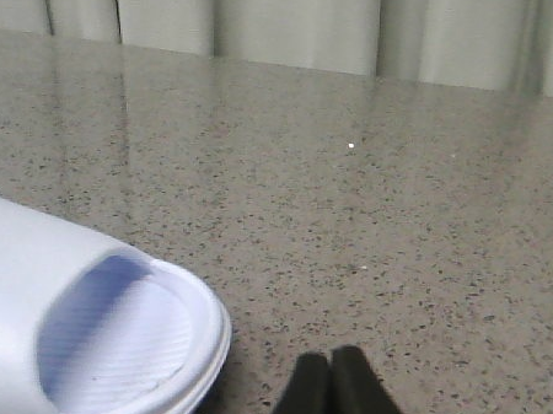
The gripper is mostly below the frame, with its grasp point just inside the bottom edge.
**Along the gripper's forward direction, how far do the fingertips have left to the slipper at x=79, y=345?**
Roughly 6.7 centimeters.

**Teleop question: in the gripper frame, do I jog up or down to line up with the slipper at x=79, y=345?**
Down.

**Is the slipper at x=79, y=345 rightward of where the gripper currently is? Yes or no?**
No.

